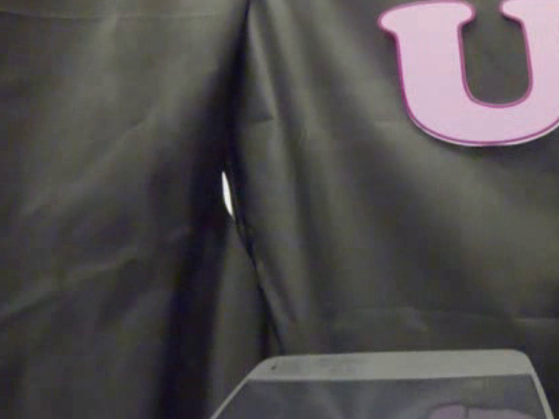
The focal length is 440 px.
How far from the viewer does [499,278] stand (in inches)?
20.46

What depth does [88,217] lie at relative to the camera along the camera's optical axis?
431 millimetres

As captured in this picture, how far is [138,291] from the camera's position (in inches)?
18.79

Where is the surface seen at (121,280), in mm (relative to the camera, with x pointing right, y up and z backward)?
(-175, -75, -459)

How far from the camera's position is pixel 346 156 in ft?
1.892

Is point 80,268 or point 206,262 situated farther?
point 206,262

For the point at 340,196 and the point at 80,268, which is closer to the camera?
the point at 80,268

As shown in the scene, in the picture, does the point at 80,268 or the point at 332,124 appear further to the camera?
the point at 332,124

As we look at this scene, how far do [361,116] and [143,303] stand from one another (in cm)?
37.2

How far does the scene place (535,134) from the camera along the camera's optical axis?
1.650ft

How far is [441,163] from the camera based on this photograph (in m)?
0.544

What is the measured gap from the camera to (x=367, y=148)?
1.869 ft

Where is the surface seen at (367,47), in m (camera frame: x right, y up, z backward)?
(0.097, 0.257, -0.565)

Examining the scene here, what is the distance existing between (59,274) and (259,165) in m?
0.305

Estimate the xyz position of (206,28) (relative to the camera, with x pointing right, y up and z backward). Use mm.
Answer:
(-118, 282, -552)

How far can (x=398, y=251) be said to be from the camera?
0.562m

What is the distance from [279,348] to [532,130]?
499 millimetres

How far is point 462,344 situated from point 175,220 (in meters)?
0.425

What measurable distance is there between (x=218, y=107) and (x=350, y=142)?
0.613 feet

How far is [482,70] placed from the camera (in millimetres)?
524

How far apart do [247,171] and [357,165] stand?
0.489 feet
